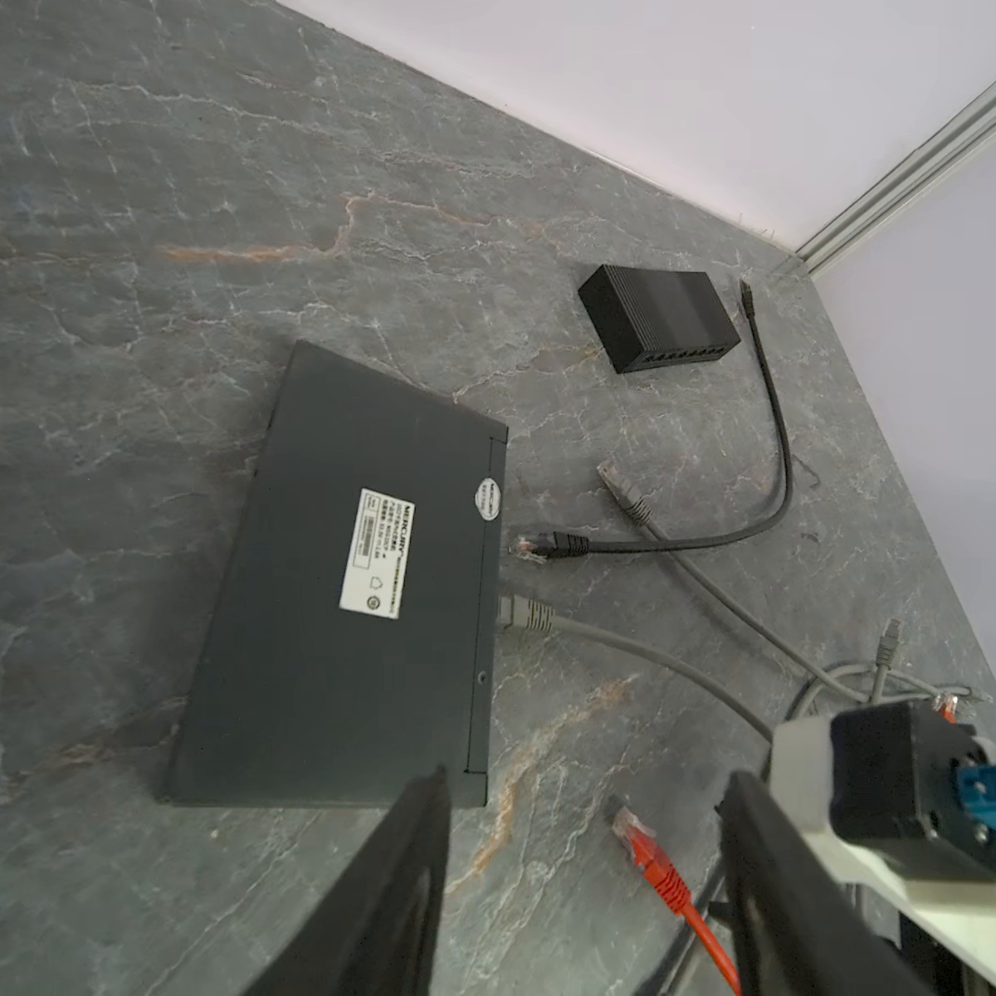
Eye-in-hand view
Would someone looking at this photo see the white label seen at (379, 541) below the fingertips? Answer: No.
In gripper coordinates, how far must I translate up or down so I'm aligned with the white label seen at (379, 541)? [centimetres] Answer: The gripper should go 2.7 centimetres down.
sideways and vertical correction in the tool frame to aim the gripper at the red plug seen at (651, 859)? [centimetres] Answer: Move the gripper 3.5 centimetres right and 16.0 centimetres down.
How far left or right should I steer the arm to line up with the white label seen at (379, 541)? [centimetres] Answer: 7.4 centimetres left or so.
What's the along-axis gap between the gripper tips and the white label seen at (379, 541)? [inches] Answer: That'd be 5.0 inches.
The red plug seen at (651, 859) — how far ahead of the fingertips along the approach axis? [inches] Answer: Estimated 3.6 inches.
